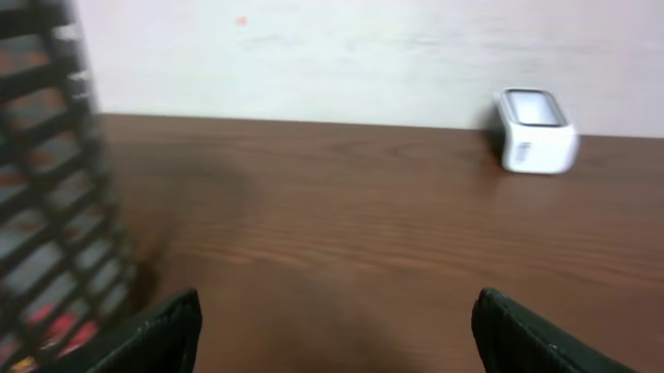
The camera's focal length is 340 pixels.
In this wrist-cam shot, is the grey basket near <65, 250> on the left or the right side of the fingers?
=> left
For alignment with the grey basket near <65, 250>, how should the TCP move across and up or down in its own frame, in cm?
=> 15.0 cm to the left, 4.2 cm down
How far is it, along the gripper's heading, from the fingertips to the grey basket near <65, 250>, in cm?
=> about 8.1 cm
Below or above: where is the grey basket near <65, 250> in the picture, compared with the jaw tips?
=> above
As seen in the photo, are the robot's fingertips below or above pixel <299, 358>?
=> above
